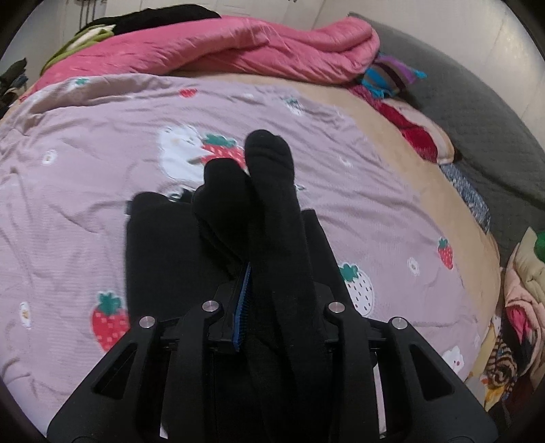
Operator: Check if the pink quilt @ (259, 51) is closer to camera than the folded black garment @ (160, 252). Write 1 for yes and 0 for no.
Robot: 0
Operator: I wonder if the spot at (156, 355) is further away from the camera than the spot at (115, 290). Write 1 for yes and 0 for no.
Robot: 0
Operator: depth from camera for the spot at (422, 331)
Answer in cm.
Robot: 22.3
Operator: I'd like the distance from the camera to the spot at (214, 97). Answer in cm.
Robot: 43.3
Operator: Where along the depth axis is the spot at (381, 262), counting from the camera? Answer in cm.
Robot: 28.7
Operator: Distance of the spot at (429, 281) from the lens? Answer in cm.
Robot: 29.2
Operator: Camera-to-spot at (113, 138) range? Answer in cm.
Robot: 27.0
